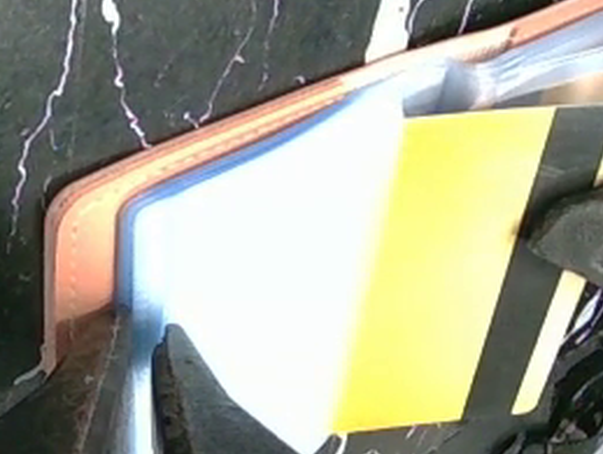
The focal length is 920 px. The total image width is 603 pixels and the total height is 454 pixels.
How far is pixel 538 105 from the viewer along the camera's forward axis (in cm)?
19.0

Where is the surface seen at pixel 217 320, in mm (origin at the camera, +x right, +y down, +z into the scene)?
(-14, 16, 153)

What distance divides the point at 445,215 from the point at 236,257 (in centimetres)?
5.2

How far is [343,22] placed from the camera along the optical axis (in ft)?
0.49

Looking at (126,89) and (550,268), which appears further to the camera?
(550,268)

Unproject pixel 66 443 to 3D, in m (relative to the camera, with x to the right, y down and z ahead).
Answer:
(-0.024, 0.022, 0.090)

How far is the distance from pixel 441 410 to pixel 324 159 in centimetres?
8.8

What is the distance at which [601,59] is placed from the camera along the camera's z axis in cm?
19.7

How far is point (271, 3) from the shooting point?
5.30 inches

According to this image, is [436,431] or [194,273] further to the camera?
[436,431]

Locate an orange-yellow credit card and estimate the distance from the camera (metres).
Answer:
[445,264], 0.191 metres

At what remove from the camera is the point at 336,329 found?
18.6cm

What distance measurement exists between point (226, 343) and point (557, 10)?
3.65 inches

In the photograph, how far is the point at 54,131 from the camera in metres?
0.12

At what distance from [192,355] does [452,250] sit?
0.08 m

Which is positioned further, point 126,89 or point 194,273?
point 194,273

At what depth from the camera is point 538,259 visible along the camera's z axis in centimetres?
19.8

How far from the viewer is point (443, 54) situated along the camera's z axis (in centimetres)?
17.2
